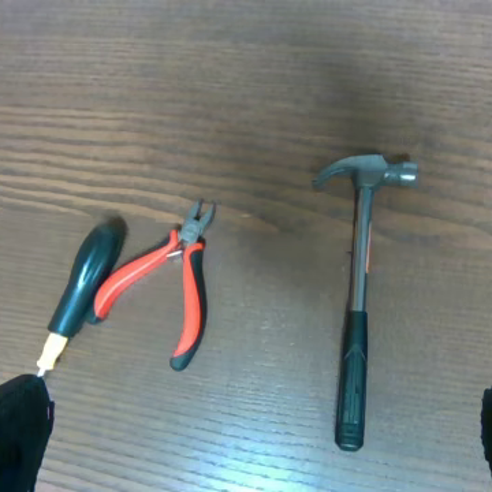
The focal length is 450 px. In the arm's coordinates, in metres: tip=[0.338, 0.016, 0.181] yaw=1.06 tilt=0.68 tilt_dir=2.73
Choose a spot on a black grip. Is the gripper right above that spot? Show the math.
Black grip: at (354, 347)
Where the gripper would land: (288, 366)
Gap right in the picture ≈ 0.040 m
Gap up in the picture ≈ 0.012 m
Picture right, in the arm's axes = (cos(yaw), sin(yaw)) = (cos(1.06), sin(1.06)) = (0.489, 0.872)
Picture up, in the arm's axes = (-sin(yaw), cos(yaw)) = (-0.872, 0.489)
Move = gap right × picture right + gap up × picture up = 0.040 × (0.489, 0.872) + 0.012 × (-0.872, 0.489) = (0.009, 0.041) m
New position = tip + move = (0.338, 0.016) + (0.009, 0.041) = (0.347, 0.057) m
Length of the move = √(0.009² + 0.041²) = 0.042 m
Lined up (within 0.02 m)? 0.042 ≥ 0.02, so no
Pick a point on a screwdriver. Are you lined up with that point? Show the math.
Screwdriver: at (96, 258)
Where the gripper would land: (288, 366)
Gap right in the picture ≈ -0.124 m
Gap up in the picture ≈ 0.066 m
Picture right, in the arm's axes = (cos(yaw), sin(yaw)) = (cos(1.06), sin(1.06)) = (0.489, 0.872)
Picture up, in the arm's axes = (-sin(yaw), cos(yaw)) = (-0.872, 0.489)
Move = gap right × picture right + gap up × picture up = -0.124 × (0.489, 0.872) + 0.066 × (-0.872, 0.489) = (-0.118, -0.076) m
New position = tip + move = (0.338, 0.016) + (-0.118, -0.076) = (0.220, -0.060) m
Length of the move = √((-0.118)² + (-0.076)²) = 0.140 m
Lined up (within 0.02 m)? 0.140 ≥ 0.02, so no
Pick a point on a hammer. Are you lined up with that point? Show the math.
Hammer: at (372, 172)
Where the gripper would land: (288, 366)
Gap right in the picture ≈ 0.055 m
Gap up in the picture ≈ 0.123 m
Picture right, in the arm's axes = (cos(yaw), sin(yaw)) = (cos(1.06), sin(1.06)) = (0.489, 0.872)
Picture up, in the arm's axes = (-sin(yaw), cos(yaw)) = (-0.872, 0.489)
Move = gap right × picture right + gap up × picture up = 0.055 × (0.489, 0.872) + 0.123 × (-0.872, 0.489) = (-0.080, 0.108) m
New position = tip + move = (0.338, 0.016) + (-0.080, 0.108) = (0.258, 0.124) m
Length of the move = √((-0.080)² + 0.108²) = 0.134 m
Lined up (within 0.02 m)? 0.134 ≥ 0.02, so no
